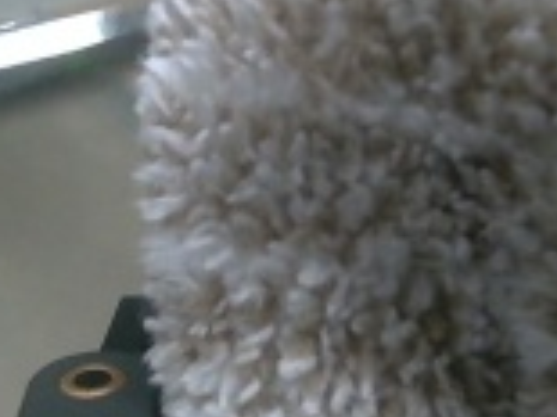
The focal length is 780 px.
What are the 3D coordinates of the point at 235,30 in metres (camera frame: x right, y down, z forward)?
(-0.004, -0.015, 0.064)

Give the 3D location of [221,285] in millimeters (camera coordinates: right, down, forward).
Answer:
(-5, 7, 68)

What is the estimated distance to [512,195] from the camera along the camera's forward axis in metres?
0.061

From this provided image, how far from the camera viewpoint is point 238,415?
0.066 metres

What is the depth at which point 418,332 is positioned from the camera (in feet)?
0.213

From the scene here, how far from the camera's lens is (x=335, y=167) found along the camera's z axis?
2.50 inches

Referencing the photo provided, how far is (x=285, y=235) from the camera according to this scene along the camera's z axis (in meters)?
0.065

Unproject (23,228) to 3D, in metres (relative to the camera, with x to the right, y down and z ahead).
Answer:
(-0.128, 0.010, 0.392)

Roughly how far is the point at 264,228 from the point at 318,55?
0.015m

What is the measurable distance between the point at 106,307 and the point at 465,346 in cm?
29.5

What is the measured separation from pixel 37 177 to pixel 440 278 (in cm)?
39.2

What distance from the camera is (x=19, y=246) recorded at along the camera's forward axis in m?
0.380

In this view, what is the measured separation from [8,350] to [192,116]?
28.6 centimetres

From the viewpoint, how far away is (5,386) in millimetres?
309

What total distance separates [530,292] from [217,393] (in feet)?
0.091

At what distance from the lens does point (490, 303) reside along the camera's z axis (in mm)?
64

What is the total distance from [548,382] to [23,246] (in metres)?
0.348

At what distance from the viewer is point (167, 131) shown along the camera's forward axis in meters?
0.069
